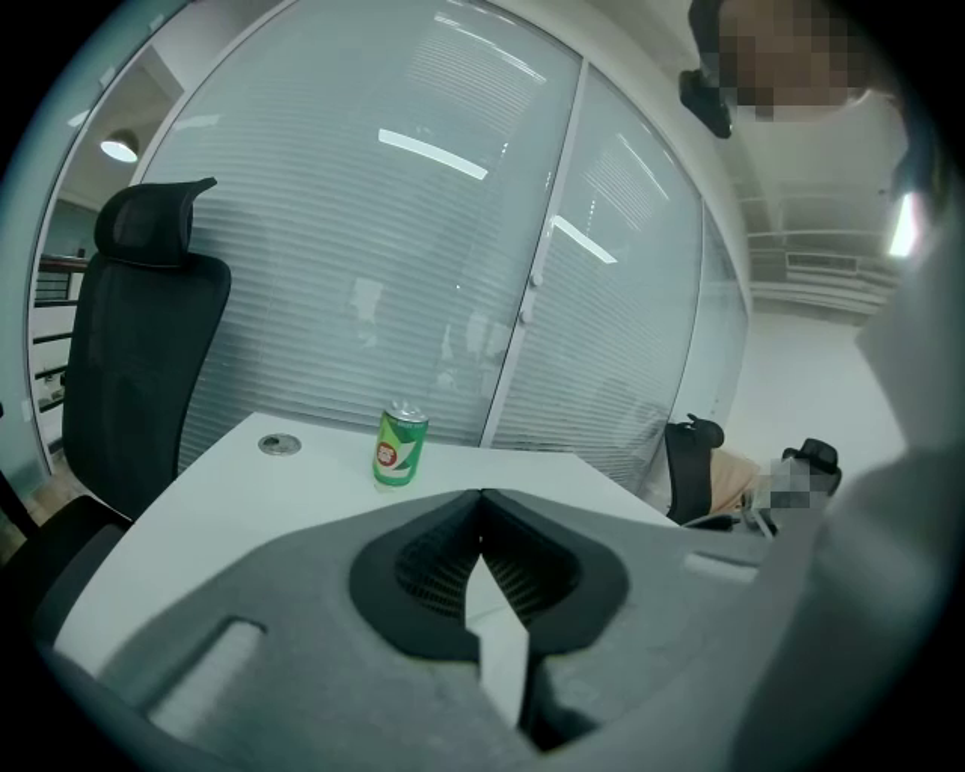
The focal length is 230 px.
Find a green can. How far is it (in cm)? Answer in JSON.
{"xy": [403, 424], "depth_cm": 27.5}
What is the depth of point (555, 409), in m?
0.660
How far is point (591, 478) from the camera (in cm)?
50.6
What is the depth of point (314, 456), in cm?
28.6
